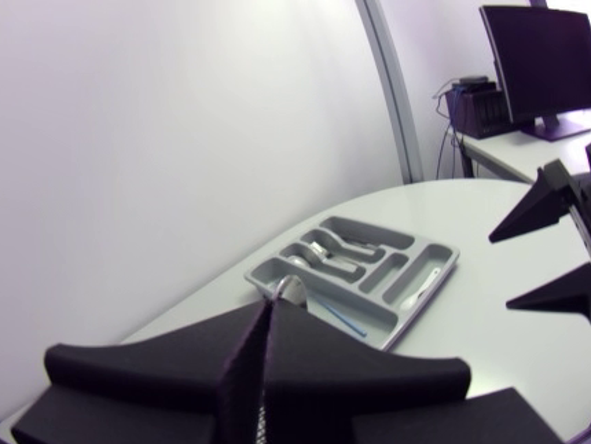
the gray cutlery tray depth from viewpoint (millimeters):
590
